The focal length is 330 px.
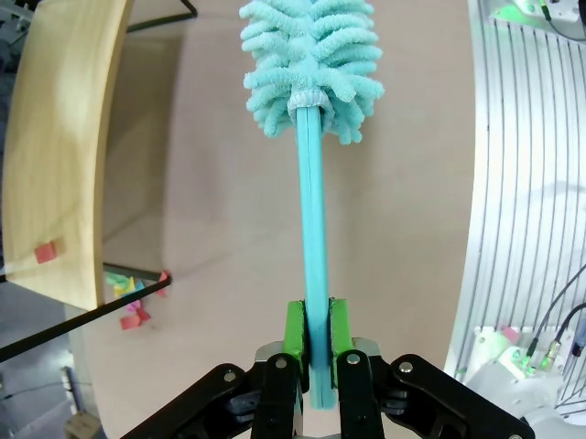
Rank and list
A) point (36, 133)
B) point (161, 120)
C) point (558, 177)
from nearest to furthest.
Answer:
point (36, 133), point (161, 120), point (558, 177)

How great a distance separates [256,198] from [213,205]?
0.200 feet

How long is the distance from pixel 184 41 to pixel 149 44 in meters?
0.07

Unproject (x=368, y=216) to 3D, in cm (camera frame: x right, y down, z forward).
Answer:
(8.7, -1.1, 40.3)

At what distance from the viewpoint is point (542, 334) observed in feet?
1.58

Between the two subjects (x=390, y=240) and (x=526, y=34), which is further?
(x=526, y=34)

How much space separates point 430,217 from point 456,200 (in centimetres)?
4.0

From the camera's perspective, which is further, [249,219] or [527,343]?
[527,343]

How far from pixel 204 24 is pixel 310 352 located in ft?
1.56

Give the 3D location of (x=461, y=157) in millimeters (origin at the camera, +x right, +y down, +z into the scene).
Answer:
(204, -85, 378)

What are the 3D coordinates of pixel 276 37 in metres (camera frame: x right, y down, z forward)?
(-0.009, -0.078, 0.122)

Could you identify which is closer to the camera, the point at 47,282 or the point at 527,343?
the point at 47,282

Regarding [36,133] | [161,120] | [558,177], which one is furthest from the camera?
[558,177]

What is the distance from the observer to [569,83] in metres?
0.45

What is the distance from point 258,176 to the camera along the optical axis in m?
0.42

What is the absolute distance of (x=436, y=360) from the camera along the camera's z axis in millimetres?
402

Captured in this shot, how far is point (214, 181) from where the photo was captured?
432mm

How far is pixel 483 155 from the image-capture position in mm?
507

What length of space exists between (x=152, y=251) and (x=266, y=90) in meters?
0.40

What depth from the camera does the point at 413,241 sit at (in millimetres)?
396

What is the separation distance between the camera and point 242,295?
43.8 cm

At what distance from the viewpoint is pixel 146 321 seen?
46.8 cm

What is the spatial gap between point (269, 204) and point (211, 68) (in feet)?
0.69
